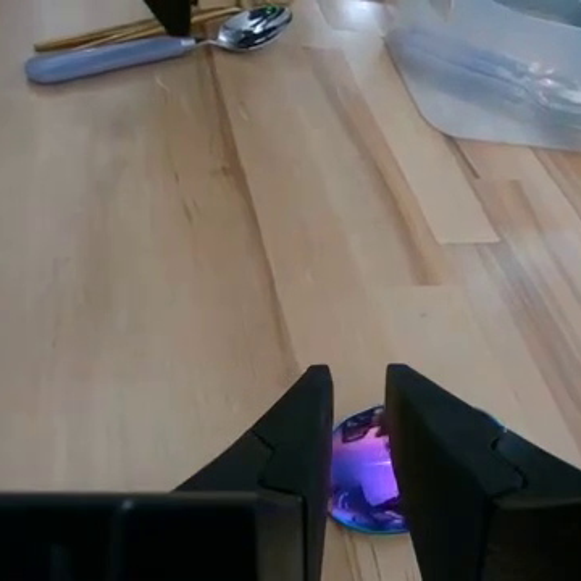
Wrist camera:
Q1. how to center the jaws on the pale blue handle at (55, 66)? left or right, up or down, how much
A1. Left by 140 millimeters; up by 70 millimeters

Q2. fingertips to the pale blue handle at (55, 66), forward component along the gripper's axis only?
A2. 185 millimeters

